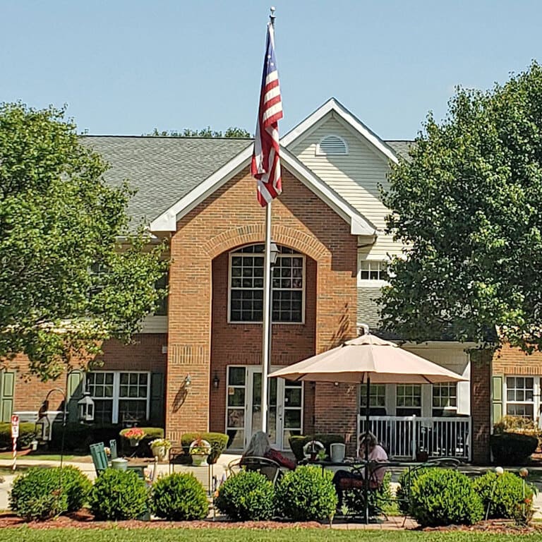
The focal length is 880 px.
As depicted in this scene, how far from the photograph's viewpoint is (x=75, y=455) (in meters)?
24.3

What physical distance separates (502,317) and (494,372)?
24.3ft

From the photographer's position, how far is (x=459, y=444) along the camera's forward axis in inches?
958

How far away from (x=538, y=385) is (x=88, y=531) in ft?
60.7

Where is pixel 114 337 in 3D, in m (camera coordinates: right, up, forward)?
(-3.95, -1.69, 22.20)

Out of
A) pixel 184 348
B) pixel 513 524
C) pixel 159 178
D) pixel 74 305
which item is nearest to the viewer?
pixel 513 524

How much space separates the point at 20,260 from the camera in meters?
18.6

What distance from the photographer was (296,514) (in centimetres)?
1310

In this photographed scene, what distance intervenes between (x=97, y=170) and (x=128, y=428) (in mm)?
7469

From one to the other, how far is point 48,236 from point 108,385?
351 inches

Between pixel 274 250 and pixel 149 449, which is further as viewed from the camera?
pixel 149 449

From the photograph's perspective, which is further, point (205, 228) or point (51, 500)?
point (205, 228)

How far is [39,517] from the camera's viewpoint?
512 inches

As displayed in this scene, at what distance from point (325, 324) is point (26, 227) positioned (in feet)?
29.2

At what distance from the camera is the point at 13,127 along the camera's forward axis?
18766mm

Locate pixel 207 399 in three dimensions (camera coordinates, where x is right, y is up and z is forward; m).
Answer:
(-1.69, -3.43, 23.55)

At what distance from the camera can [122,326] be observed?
21734mm

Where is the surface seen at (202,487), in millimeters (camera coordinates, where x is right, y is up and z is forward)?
(-1048, -3294, 13383)

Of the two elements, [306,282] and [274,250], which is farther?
[306,282]

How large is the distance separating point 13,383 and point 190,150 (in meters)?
11.3

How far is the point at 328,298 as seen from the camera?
2388cm

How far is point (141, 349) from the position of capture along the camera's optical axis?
85.6 ft

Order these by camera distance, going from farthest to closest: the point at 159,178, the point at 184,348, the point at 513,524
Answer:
the point at 159,178 > the point at 184,348 > the point at 513,524
